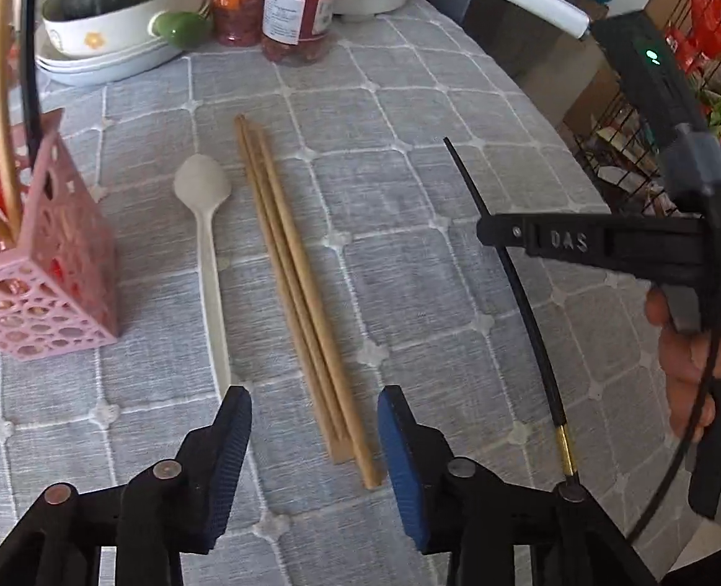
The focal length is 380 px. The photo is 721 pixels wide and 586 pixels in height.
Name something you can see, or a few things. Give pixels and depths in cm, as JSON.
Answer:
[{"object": "pink perforated holder", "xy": [17, 266], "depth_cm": 8.4}, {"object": "white spoon", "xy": [207, 227], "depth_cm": 20.4}]

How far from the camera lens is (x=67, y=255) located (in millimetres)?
120

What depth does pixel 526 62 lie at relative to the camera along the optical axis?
0.917 meters

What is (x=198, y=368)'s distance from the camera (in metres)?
0.173

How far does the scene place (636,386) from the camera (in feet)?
0.742

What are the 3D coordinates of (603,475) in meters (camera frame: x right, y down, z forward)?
(0.165, 0.117, 0.193)

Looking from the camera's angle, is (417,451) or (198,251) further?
(198,251)

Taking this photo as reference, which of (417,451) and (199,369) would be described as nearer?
(417,451)

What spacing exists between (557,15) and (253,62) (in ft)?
1.132

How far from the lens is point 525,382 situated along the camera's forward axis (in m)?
0.210

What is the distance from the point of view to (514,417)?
0.199 metres

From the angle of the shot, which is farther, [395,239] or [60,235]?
[395,239]

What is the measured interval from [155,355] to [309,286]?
8.8 centimetres

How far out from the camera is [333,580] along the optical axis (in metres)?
0.145

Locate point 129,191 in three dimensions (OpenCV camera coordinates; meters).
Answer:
(-0.144, -0.065, 0.202)

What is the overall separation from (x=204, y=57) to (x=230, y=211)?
17.3 centimetres

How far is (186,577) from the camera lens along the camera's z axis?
0.423ft

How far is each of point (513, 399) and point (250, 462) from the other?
148 millimetres
